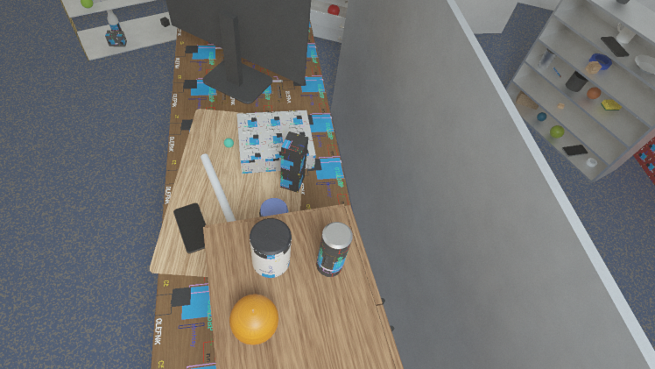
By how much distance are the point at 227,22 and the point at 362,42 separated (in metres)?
0.647

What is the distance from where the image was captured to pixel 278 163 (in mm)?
1255

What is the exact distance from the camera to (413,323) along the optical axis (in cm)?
133.9

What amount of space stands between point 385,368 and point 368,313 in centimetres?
10.0

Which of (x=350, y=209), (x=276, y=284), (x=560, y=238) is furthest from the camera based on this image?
(x=350, y=209)

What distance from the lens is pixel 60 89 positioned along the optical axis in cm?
234.4

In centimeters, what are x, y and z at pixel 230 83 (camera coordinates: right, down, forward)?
(-35.8, -37.1, 148.2)

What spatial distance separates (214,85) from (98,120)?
1.171m

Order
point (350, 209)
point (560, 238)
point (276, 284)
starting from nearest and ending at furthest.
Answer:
point (560, 238) → point (276, 284) → point (350, 209)

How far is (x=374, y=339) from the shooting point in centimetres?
72.7

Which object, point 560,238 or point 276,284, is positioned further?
point 276,284

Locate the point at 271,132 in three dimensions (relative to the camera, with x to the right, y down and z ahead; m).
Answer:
(-0.180, -0.165, 1.288)

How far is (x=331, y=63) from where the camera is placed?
2746 millimetres

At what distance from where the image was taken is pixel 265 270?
2.430 feet

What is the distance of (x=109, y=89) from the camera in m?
2.385

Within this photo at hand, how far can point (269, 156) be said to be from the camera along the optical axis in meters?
1.231

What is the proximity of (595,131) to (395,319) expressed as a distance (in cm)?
178.1

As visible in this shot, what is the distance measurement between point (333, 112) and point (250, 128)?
3.910 ft

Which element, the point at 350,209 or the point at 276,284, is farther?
the point at 350,209

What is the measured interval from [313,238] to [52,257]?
1.538 metres

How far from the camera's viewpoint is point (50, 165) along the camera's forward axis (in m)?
2.039

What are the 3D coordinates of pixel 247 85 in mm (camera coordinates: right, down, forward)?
(-297, -365, 1486)
